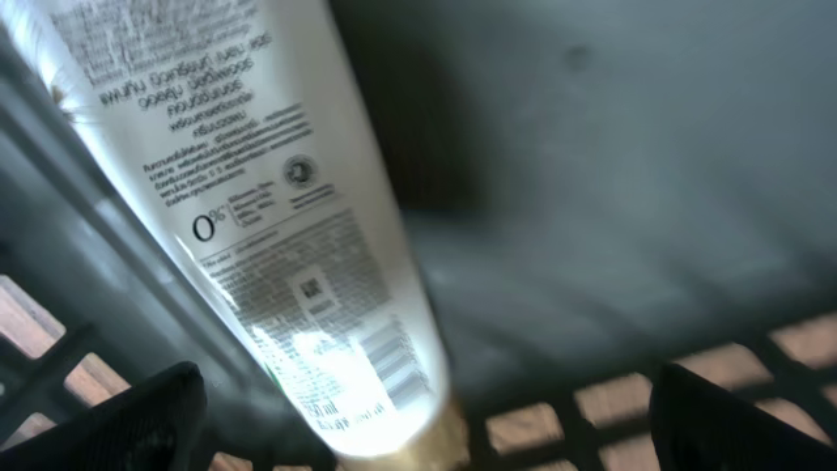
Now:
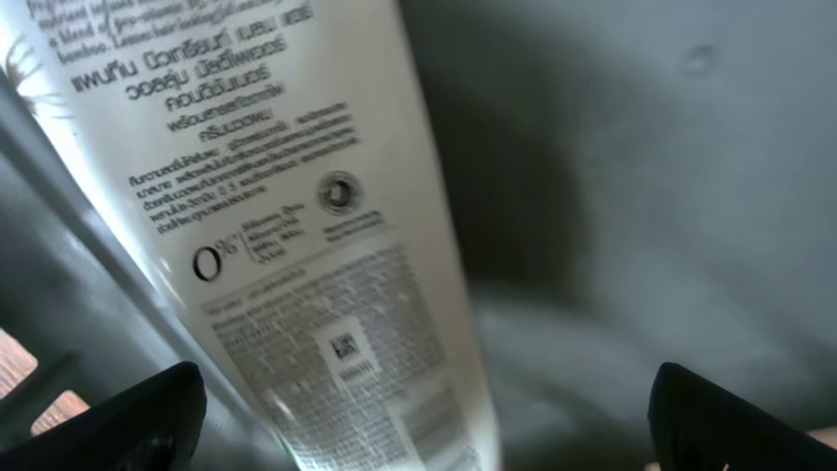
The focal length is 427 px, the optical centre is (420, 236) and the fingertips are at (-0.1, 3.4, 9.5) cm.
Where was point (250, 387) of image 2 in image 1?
[241, 323]
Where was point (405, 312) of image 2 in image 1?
[357, 261]
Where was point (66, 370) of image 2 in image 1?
[88, 336]
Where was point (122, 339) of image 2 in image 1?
[131, 312]
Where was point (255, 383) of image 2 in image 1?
[245, 319]
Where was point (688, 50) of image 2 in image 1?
[566, 49]
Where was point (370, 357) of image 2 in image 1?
[332, 297]
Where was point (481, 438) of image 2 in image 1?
[425, 357]
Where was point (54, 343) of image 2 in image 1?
[77, 313]
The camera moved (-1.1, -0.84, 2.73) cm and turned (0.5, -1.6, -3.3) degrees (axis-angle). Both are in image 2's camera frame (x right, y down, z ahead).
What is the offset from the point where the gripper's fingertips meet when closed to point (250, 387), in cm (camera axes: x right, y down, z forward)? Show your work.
In image 1: (241, 323)
Lens distortion: small
Without the rotation = (241, 323) rotated by (-0.5, 1.6, 3.3) degrees = (250, 316)
Shift in y = 316 − 387 = -71 px
Pixels from centre = 316 − 236 = 80 px
Depth = (focal length × move down − pixels from centre × move ahead) / shift = (427 × (-0.84) − 80 × 2.73) / (-71) = (-358.68 − 218.4) / (-71) = -577.08 / (-71) = 8.1 cm
Right of the camera = (x − centre x) × depth / focal length = (250 − 420) × 8.1 / 427 = -3.2 cm
Down from the camera = (y − centre y) × depth / focal length = (387 − 236) × 8.1 / 427 = 2.9 cm
Offset = (right, down, depth) − fingertips = (-3.2, 2.9, 8.1) − (-0.1, 3.4, 9.5) = (-3.1, -0.5, -1.4) cm
Is that point where the fingertips would close? maybe
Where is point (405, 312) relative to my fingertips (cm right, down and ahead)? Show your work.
In image 1: (357, 261)
Lens distortion: small
Without the rotation = (357, 261) rotated by (-0.5, 1.6, 3.3) degrees = (368, 261)
Shift in y = 261 − 312 = -51 px
Pixels from centre = 261 − 236 = 25 px
Depth = (focal length × move down − pixels from centre × move ahead) / shift = (427 × (-0.84) − 25 × 2.73) / (-51) = (-358.68 − 68.25) / (-51) = -426.93 / (-51) = 8.4 cm
Right of the camera = (x − centre x) × depth / focal length = (405 − 420) × 8.4 / 427 = -0.3 cm
Down from the camera = (y − centre y) × depth / focal length = (312 − 236) × 8.4 / 427 = 1.5 cm
Offset = (right, down, depth) − fingertips = (-0.3, 1.5, 8.4) − (-0.1, 3.4, 9.5) = (-0.2, -1.9, -1.1) cm
Is that point where the fingertips would close? no
